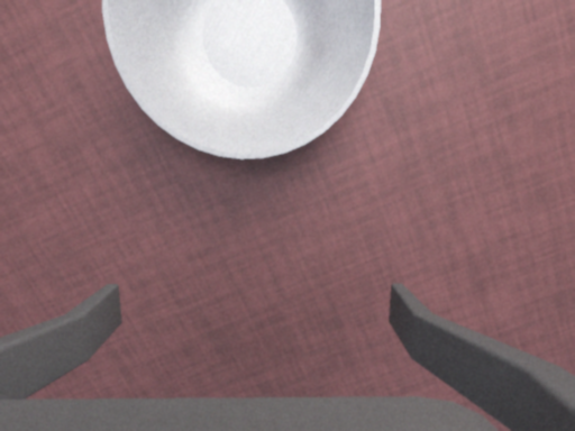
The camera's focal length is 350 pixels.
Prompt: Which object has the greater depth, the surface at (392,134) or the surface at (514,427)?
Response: The surface at (392,134)

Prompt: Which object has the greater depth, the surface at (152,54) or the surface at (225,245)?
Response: The surface at (225,245)

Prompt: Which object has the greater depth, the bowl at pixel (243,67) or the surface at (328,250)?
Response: The surface at (328,250)

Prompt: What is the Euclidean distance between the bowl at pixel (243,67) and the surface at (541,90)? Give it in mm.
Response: 229 millimetres

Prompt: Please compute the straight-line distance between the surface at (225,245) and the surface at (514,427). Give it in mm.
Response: 238 millimetres

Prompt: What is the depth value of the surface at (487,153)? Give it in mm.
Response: 282 millimetres

